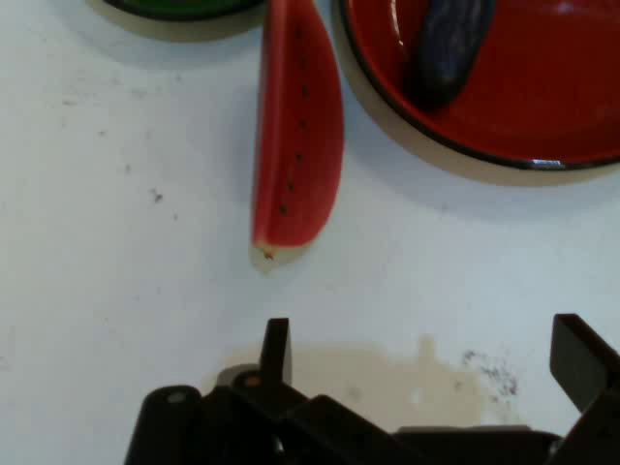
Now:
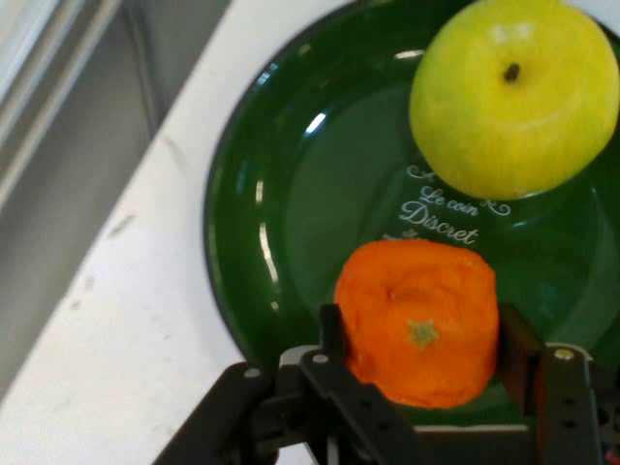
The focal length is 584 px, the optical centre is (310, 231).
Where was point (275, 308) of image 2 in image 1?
out of view
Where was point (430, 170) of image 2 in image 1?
out of view
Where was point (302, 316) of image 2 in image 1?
out of view
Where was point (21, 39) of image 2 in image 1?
out of view
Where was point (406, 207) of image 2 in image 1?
out of view
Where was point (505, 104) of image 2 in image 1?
out of view
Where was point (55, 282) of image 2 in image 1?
out of view
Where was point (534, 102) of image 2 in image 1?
out of view
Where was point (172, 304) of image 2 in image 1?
[50, 17]
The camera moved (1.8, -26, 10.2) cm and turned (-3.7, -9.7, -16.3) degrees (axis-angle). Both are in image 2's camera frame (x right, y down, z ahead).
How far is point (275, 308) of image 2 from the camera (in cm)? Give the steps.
In image 1: out of view, so can't triangulate
Depth ≈ 30.7 cm
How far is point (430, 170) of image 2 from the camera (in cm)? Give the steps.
In image 1: out of view, so can't triangulate
Depth ≈ 30.0 cm
